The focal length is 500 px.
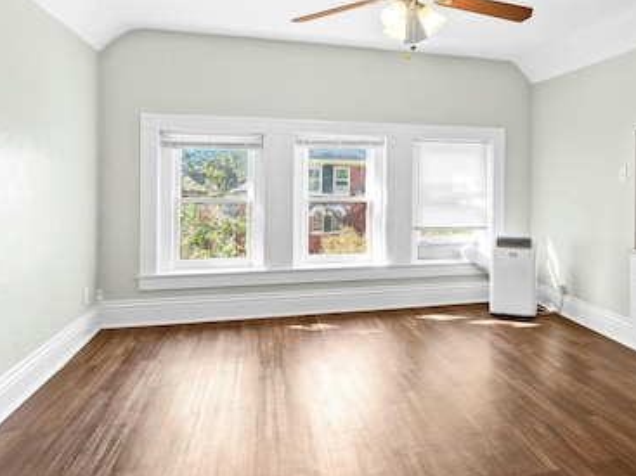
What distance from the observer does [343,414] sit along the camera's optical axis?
293cm

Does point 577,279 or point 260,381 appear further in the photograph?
point 577,279

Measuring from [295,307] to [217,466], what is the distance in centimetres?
256

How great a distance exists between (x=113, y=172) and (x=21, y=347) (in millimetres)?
1784

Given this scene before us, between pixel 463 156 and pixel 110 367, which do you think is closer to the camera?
pixel 110 367

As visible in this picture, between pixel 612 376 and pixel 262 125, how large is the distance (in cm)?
356

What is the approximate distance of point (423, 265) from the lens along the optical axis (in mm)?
5132

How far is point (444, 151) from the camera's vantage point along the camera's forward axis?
201 inches

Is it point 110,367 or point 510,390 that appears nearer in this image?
point 510,390

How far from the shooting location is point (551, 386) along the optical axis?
3093 mm

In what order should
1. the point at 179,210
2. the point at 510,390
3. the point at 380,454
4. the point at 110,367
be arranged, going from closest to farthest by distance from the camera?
the point at 380,454
the point at 510,390
the point at 110,367
the point at 179,210

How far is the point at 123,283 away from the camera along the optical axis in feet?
15.9

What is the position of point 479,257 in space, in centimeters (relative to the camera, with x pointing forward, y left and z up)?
(516, -172, -20)

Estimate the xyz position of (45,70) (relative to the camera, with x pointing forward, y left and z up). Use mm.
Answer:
(3556, 1725, 1114)

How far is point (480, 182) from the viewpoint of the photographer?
17.0ft

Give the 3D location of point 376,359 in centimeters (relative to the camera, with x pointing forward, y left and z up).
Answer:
(377, -46, -87)

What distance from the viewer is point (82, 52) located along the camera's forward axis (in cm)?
421

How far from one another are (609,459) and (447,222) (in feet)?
10.3

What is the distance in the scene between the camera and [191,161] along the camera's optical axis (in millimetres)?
4892

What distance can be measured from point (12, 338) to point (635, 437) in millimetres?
3446

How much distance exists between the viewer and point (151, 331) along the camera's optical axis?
4.74 m

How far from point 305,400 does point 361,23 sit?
2.93 metres

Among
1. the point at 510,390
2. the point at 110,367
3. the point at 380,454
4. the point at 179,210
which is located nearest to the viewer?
the point at 380,454
